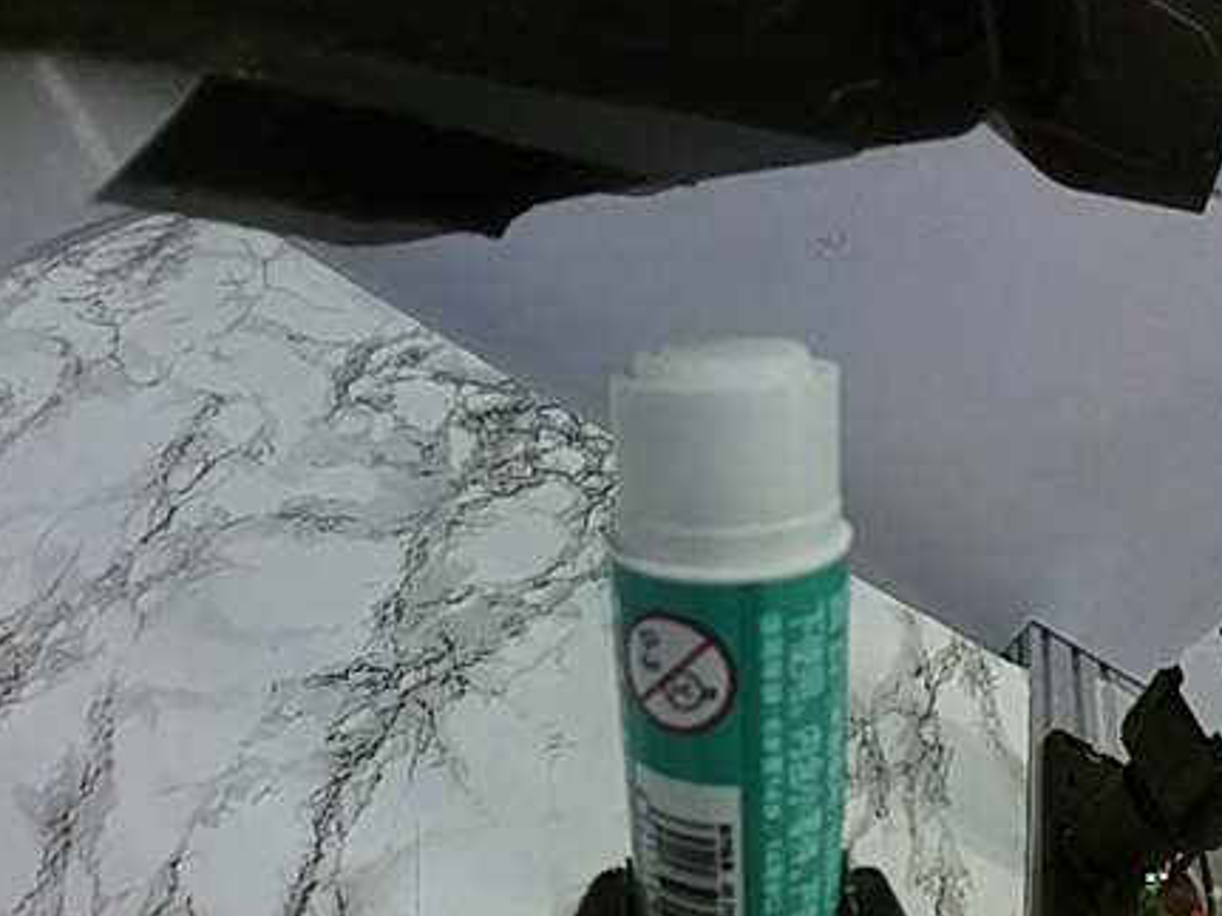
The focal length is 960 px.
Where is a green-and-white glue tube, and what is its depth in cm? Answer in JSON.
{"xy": [730, 531], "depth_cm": 7.0}
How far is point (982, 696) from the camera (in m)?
0.589
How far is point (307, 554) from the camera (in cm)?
43.6
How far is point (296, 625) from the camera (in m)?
0.400
